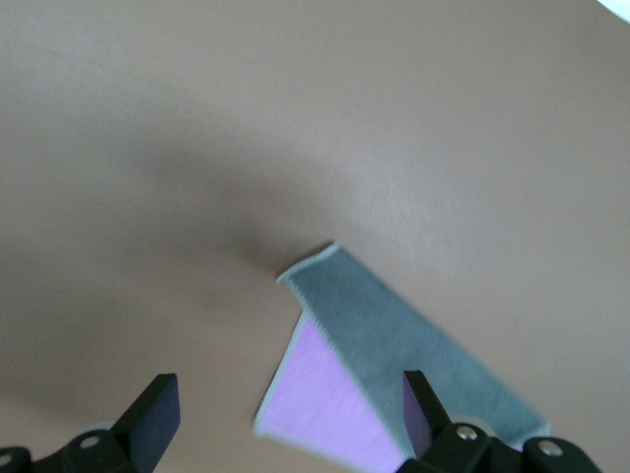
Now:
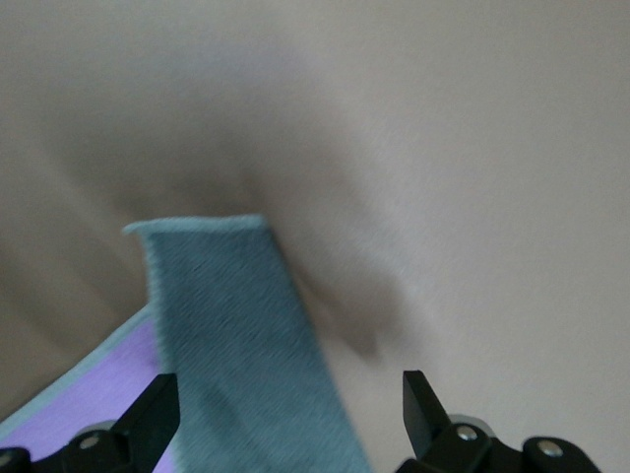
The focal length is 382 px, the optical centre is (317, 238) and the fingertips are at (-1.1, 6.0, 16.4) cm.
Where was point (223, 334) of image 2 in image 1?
[346, 308]
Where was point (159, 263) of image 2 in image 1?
[299, 288]
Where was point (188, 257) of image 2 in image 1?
[312, 279]
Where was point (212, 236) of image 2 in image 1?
[319, 264]
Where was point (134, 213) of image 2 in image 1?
[277, 270]
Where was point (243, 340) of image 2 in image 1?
[357, 306]
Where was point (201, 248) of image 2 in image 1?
[316, 272]
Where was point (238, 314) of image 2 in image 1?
[348, 294]
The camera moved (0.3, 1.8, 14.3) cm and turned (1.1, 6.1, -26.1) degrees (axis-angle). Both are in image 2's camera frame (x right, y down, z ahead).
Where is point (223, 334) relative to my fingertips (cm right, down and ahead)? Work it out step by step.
Match in image 1: (346, 308)
Lens distortion: small
Corrected for the turn = (346, 308) rotated by (-1.1, -6.1, 26.1) degrees = (271, 312)
Parallax in x = 271 - 223 = 48 px
Pixels from centre = 271 - 317 = -46 px
Depth = (focal length * move right - pixels from centre * move ahead) / parallax = (382 * 0.3 - (-46) * 14.3) / 48 = (114.6 - (-657.8)) / 48 = 772.4 / 48 = 16.1 cm
Right of the camera = (x - centre x) * depth / focal length = (223 - 317) * 16.1 / 382 = -4.0 cm
Down from the camera = (y - centre y) * depth / focal length = (334 - 238) * 16.1 / 382 = 4.0 cm
Offset = (right, down, depth) - fingertips = (-4.0, 4.0, 16.1) - (-1.1, 6.0, 16.4) = (-2.9, -2.0, -0.3) cm
Between the fingers? no
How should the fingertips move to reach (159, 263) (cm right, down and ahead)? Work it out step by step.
Match in image 1: (299, 288)
Lens distortion: small
Corrected for the turn = (299, 288) rotated by (-1.1, -6.1, 26.1) degrees = (237, 274)
Parallax in x = 237 - 159 = 78 px
Pixels from centre = 237 - 317 = -80 px
Depth = (focal length * move right - pixels from centre * move ahead) / parallax = (382 * 0.3 - (-80) * 14.3) / 78 = (114.6 - (-1144)) / 78 = 1258.6 / 78 = 16.1 cm
Right of the camera = (x - centre x) * depth / focal length = (159 - 317) * 16.1 / 382 = -6.7 cm
Down from the camera = (y - centre y) * depth / focal length = (263 - 238) * 16.1 / 382 = 1.1 cm
Offset = (right, down, depth) - fingertips = (-6.7, 1.1, 16.1) - (-1.1, 6.0, 16.4) = (-5.6, -4.9, -0.3) cm
Between the fingers? no
